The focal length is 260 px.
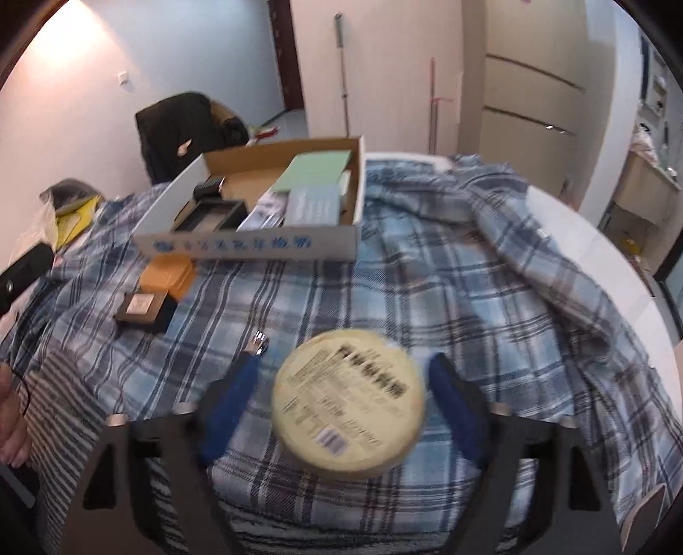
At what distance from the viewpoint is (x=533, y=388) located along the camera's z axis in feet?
0.403

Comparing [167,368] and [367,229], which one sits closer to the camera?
[167,368]

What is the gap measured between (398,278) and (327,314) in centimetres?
6.1

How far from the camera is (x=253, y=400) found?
14.6 centimetres

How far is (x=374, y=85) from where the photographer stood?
1.158 meters

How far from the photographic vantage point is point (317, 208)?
216mm

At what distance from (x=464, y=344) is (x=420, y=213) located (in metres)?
0.148

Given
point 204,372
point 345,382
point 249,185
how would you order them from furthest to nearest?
1. point 249,185
2. point 204,372
3. point 345,382

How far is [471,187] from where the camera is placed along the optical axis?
23.3cm

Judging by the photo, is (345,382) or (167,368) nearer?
(345,382)

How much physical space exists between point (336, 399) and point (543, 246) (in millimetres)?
216

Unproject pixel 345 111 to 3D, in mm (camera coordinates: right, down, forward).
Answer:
(34, -1023, 1305)

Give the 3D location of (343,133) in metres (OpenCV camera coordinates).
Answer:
(0.020, -0.936, 1.434)

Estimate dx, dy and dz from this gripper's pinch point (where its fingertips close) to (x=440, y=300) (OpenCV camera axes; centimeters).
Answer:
(6.7, -2.6, 4.1)

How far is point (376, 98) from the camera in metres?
1.220

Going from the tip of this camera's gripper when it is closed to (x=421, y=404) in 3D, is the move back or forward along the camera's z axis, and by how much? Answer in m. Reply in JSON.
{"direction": "back", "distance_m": 0.037}

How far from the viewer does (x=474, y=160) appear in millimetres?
306

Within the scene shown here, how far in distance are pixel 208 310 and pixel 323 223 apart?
0.386 feet

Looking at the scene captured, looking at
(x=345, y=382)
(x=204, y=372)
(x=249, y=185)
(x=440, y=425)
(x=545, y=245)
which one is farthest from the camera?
(x=249, y=185)

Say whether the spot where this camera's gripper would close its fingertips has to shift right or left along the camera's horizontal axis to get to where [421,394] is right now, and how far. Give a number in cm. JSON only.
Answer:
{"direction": "right", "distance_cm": 3.1}

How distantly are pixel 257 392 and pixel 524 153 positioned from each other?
1.324m

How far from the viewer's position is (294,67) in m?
2.925

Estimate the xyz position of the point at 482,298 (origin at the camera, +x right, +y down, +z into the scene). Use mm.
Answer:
(110, 10, 182)

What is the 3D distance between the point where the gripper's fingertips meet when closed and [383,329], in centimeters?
5.0

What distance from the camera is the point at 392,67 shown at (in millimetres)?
1053

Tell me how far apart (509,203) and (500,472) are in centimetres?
24.9

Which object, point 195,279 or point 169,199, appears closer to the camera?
point 195,279
